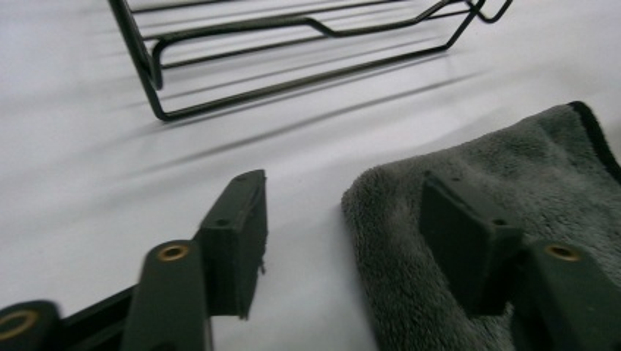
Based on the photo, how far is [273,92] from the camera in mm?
176

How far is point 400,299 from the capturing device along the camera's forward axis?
0.363 ft

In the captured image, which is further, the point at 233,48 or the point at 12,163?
the point at 233,48

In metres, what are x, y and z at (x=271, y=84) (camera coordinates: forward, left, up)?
(0.179, 0.022, 0.052)

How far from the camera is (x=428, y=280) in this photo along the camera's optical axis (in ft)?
0.380

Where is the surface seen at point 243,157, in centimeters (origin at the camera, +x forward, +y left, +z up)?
(15.3, 3.2, 0.9)

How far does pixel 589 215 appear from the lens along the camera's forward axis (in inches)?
5.77

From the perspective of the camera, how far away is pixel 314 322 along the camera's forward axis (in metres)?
0.124

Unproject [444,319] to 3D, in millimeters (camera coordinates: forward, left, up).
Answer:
(108, -45, -49)

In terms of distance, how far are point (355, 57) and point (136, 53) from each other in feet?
0.431

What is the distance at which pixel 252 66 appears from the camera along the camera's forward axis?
0.183 metres

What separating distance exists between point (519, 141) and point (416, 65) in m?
0.084

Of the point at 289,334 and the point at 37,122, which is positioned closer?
the point at 289,334

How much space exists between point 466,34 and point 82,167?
0.266 metres

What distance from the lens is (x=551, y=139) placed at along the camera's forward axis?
16.3 centimetres

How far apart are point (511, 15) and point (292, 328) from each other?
309mm

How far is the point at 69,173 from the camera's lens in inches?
5.23

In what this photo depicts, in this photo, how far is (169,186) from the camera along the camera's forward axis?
13.9cm

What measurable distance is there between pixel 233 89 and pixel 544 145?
0.540 ft

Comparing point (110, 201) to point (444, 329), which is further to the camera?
point (110, 201)

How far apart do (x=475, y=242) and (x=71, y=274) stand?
0.134 m

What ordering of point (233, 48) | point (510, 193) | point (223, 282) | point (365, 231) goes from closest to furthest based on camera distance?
point (223, 282), point (365, 231), point (510, 193), point (233, 48)

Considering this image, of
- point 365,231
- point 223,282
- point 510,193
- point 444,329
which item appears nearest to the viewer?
point 223,282
